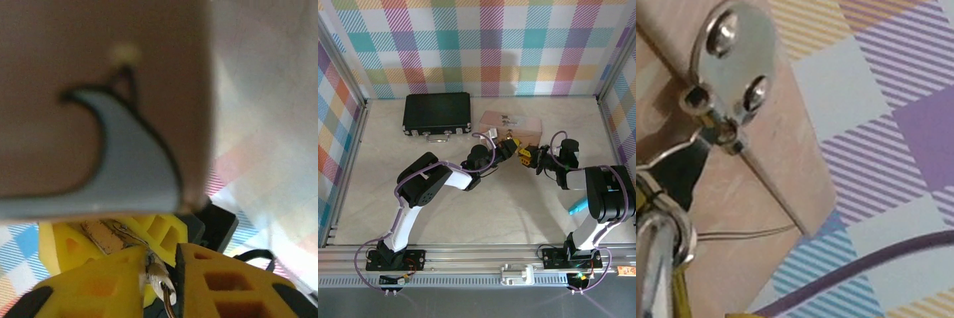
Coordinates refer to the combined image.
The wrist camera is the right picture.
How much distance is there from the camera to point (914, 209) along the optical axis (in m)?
0.57

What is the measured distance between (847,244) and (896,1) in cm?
25.0

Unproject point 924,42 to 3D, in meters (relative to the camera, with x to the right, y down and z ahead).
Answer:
(0.127, -0.117, 0.588)

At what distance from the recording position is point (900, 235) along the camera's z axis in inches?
22.58

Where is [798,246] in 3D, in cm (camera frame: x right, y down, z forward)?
(0.2, 8.8, 57.8)

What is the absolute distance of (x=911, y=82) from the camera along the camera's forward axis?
58.5 centimetres

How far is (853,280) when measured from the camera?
57.3 cm

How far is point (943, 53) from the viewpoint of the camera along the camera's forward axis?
0.59m

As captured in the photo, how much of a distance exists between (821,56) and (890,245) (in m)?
0.20

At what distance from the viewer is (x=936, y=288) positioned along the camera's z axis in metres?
0.57

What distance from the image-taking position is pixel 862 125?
0.58 meters

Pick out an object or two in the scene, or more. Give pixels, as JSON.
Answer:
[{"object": "silvery hasp", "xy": [728, 68]}]

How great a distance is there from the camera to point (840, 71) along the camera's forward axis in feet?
1.94
